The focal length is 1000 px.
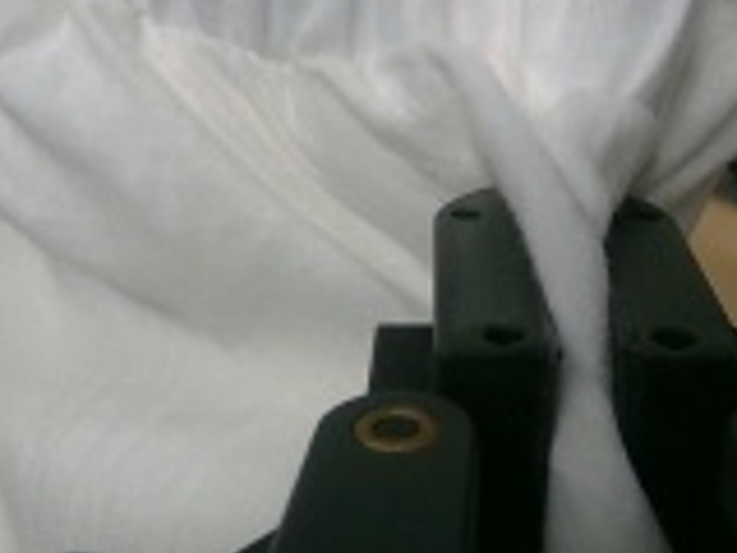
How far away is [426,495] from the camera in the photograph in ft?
0.208

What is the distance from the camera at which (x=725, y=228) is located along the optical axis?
0.407 meters

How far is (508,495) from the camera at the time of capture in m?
0.074

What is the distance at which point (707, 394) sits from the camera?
0.071 meters

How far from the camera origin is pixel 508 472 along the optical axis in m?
0.074

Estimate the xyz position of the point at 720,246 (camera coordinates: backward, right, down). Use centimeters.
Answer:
(-40.1, 14.5, -1.2)

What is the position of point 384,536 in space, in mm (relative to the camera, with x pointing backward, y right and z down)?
(-61, 1, 16)

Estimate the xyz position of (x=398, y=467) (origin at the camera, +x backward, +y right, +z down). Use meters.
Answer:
(-0.066, 0.002, 0.012)

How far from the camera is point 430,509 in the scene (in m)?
0.062

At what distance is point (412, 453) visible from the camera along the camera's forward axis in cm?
6.7

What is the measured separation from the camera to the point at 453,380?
0.236 ft

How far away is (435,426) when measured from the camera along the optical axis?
69mm
